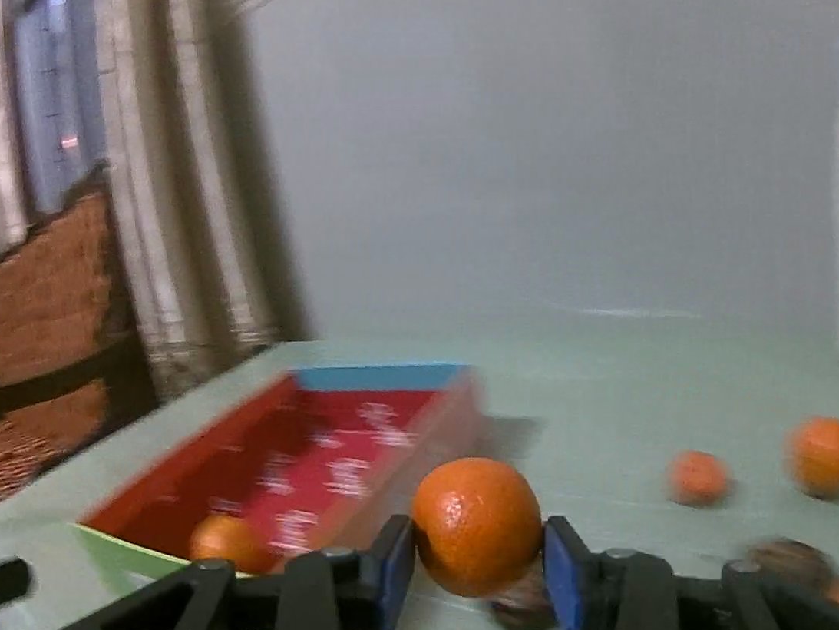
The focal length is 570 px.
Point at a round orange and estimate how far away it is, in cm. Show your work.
Location: (476, 525)
Opposite edges: (475, 457), (477, 598)
Span in the image = sqrt((477 - 475)^2 + (598 - 457)^2) = 141 px
Physical span: about 3.3 cm
Distance from the camera = focal length * physical span / span in the image = 570 * 3.3 / 141 = 13.3 cm
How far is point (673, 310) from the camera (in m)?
0.561
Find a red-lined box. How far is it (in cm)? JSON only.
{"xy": [309, 455], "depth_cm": 43.3}
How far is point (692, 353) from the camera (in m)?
0.502
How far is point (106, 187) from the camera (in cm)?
81.3
